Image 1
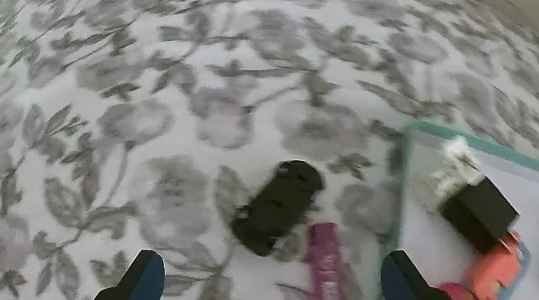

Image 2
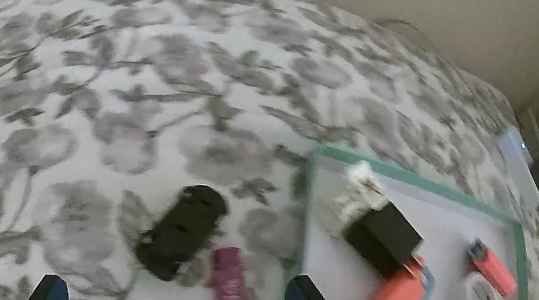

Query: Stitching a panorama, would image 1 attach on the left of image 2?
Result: Yes.
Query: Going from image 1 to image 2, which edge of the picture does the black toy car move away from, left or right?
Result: Right.
